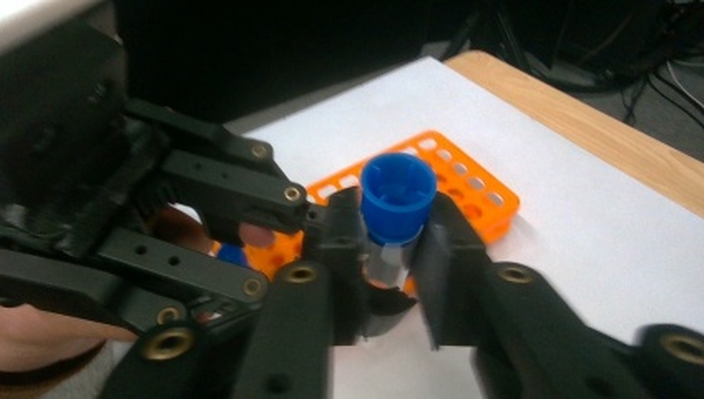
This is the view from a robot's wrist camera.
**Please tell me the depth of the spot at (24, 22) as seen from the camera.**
Looking through the camera, the spot at (24, 22) is about 9.2 cm away.

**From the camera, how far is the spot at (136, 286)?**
The distance from the camera to the spot at (136, 286) is 10.7 cm.

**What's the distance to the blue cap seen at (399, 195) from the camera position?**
From the viewpoint of this photo, the blue cap seen at (399, 195) is 9.5 cm away.

